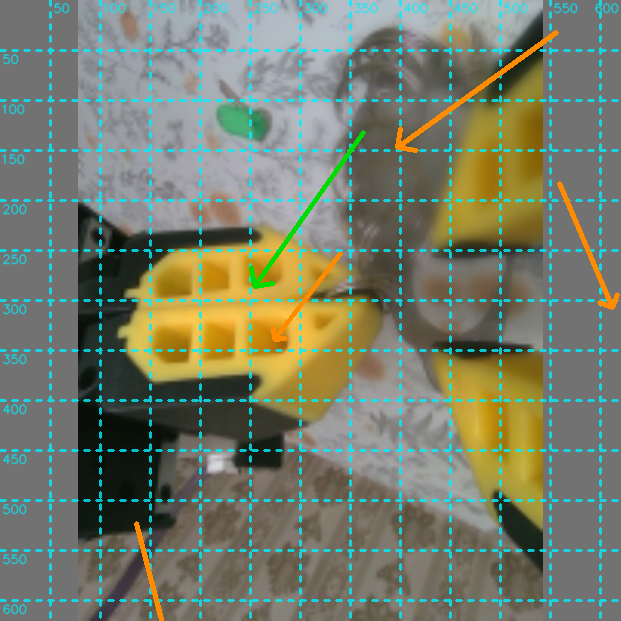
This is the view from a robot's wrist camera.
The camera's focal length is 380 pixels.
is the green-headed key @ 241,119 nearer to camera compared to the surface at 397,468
Yes.
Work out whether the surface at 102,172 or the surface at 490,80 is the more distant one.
The surface at 102,172, by depth.
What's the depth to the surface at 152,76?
It's roughly 32.2 centimeters from the lens.
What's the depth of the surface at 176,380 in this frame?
About 8.6 centimeters.
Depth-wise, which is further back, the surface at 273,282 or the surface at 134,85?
The more distant is the surface at 134,85.
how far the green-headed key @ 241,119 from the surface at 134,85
Best guess: 12.8 centimeters.
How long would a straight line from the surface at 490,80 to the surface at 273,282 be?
They're about 6.9 centimeters apart.
